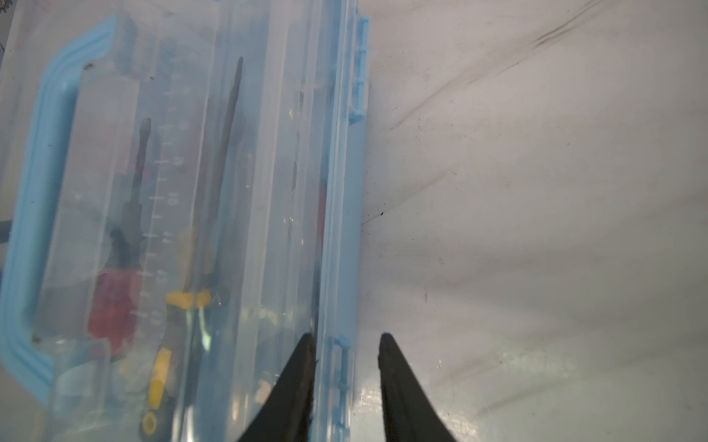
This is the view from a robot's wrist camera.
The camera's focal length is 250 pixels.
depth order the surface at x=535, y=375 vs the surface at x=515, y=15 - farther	the surface at x=515, y=15
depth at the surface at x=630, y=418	126 mm
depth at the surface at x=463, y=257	159 mm
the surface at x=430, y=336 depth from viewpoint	160 mm
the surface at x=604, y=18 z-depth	152 mm
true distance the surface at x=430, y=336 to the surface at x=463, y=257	52 mm
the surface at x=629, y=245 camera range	135 mm
